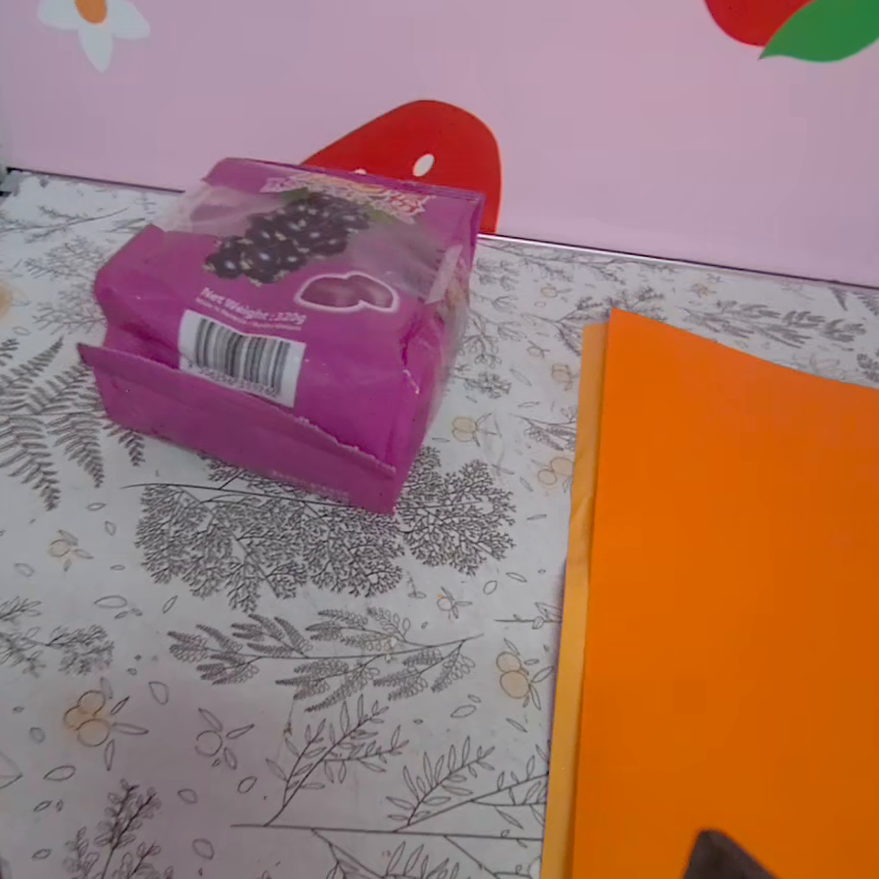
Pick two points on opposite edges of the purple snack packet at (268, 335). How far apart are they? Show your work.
True size ≈ 14.0 cm
Opposite edges: (227, 462), (323, 170)
Size in pixels = √((323 - 227)² + (462 - 170)²) = 307 px
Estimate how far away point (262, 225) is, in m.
0.29
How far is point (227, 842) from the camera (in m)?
0.20
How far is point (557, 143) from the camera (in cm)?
42.3
